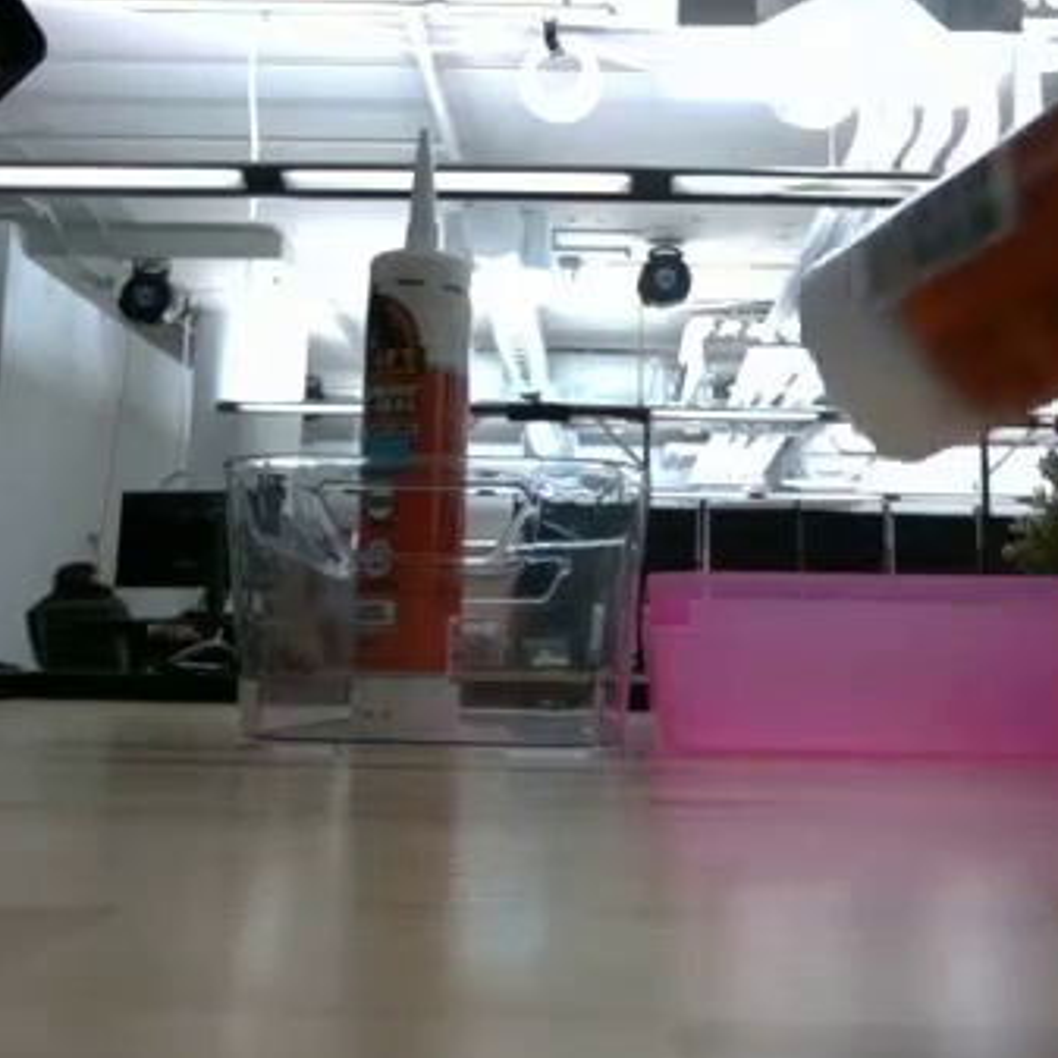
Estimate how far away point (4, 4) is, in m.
0.354
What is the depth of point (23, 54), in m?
0.349
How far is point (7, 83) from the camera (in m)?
0.345
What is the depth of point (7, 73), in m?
0.345
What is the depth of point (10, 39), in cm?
35.7
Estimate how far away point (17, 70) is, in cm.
34.8
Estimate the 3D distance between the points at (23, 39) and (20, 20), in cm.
1.0
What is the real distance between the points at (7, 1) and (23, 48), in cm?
2.0
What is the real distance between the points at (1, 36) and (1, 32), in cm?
0.1
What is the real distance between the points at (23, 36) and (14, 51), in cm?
1.4
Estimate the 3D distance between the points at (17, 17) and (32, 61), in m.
0.020
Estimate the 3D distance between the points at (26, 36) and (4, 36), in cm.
1.1
